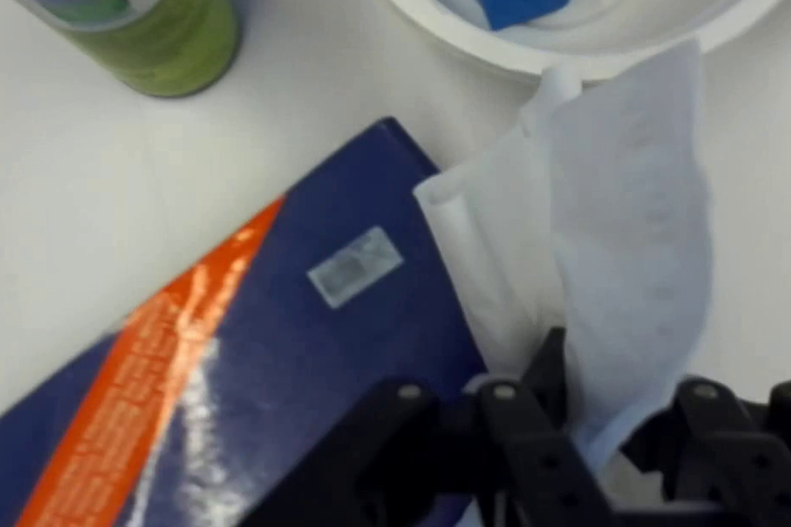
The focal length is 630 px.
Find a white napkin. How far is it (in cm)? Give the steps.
Location: (567, 218)
Endpoints: (518, 123), (700, 328)
Size in pixels = √((700 - 518)² + (328 - 123)²) = 274 px
Physical size ≈ 6.5 cm
Depth = focal length × physical size / size in pixels = 630 × 6.5 / 274 = 14.9 cm
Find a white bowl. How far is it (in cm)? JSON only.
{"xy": [601, 37], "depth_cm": 22.8}
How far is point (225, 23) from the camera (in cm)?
21.7
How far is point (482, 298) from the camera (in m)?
0.167
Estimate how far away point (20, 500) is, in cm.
17.9
